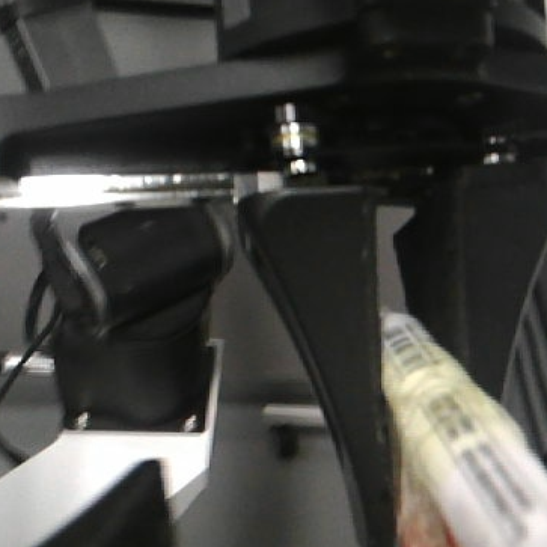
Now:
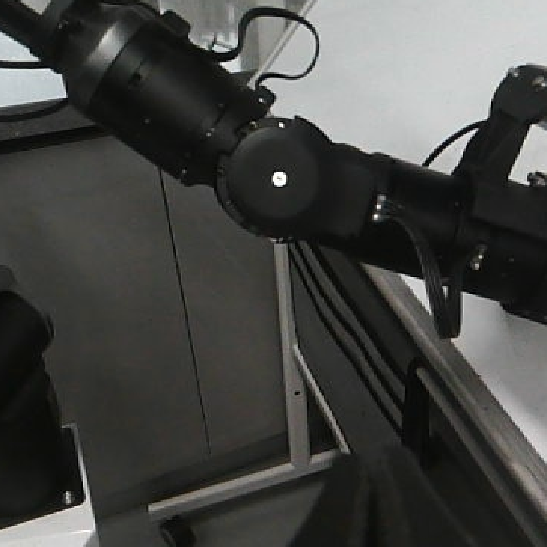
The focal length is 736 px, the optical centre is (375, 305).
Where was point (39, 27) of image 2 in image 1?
moved
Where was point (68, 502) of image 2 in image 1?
[190, 428]
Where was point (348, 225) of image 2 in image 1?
moved
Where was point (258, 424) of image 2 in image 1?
hidden
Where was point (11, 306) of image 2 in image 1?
[194, 214]
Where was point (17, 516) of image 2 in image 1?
[140, 423]
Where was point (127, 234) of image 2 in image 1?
hidden
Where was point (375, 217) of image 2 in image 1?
moved
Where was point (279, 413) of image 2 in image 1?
hidden
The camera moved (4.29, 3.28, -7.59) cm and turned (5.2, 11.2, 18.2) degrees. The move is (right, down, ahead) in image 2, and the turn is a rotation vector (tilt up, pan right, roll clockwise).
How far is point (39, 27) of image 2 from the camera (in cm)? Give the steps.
Same point in image 1: it moved, so can't triangulate
Depth ≈ 31.1 cm
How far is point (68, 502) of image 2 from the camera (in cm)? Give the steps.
Same point in image 1: (190, 428)
Lens distortion: small
Corrected for the turn = (190, 428) rotated by (-5.2, -11.2, -18.2) degrees = (88, 589)
Parallax in y = 589 - 502 = 87 px
Pixels from centre = 589 - 305 = 284 px
Depth = (focal length * move down - pixels from centre * move ahead) / parallax = (736 * 3.28 - 284 * (-7.59)) / 87 = (2414.08 - (-2155.56)) / 87 = 4569.64 / 87 = 52.5 cm
